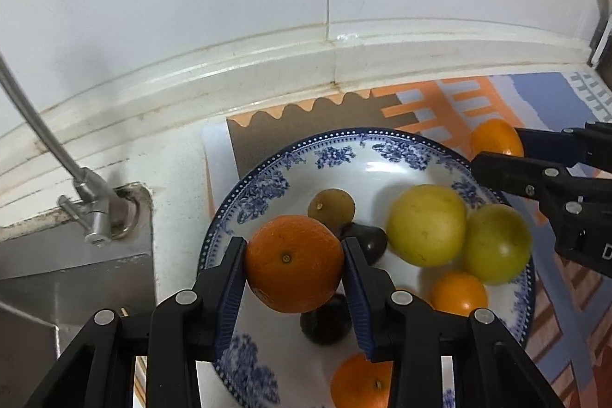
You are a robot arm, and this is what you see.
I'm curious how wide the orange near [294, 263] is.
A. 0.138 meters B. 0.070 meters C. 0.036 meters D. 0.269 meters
C
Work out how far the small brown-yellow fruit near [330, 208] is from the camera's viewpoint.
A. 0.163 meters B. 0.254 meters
A
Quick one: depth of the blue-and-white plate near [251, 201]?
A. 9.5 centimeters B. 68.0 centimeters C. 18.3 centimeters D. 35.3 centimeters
C
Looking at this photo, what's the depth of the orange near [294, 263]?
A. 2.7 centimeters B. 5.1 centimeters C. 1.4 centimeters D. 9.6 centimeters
D
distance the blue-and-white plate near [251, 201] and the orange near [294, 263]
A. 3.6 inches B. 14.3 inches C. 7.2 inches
A
